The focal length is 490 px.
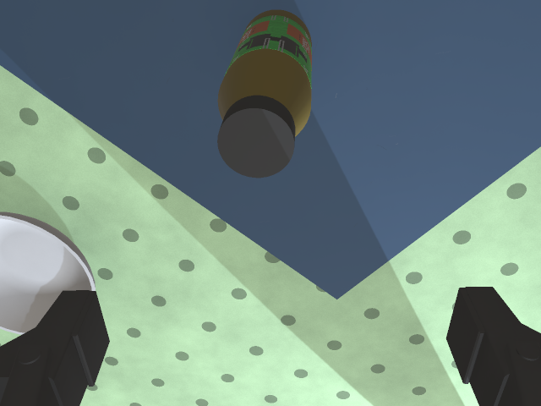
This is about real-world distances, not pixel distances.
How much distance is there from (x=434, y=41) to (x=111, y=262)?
0.297 meters

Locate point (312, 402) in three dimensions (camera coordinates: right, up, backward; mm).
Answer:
(42, -200, -498)

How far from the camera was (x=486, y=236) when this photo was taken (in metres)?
0.372

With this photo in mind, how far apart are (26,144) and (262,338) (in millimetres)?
255

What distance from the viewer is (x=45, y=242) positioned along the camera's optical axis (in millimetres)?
401

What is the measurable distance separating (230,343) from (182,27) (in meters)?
0.285

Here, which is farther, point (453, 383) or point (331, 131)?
point (453, 383)

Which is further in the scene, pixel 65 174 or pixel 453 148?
pixel 65 174

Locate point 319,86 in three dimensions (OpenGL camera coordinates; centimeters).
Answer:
(3.1, 7.4, -31.4)

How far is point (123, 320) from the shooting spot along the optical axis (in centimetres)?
45.1

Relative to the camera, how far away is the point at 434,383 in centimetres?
46.9

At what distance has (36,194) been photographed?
1.248ft

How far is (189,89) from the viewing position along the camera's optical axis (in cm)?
32.2

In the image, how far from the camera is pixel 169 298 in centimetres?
43.1

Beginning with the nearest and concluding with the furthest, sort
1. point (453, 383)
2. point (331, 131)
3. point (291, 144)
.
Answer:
point (291, 144)
point (331, 131)
point (453, 383)

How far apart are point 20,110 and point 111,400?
0.325 meters

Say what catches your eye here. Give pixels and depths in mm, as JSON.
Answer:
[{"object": "bowl", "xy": [35, 271], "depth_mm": 419}, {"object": "bottle", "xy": [265, 95], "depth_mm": 198}]

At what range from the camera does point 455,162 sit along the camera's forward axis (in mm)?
337
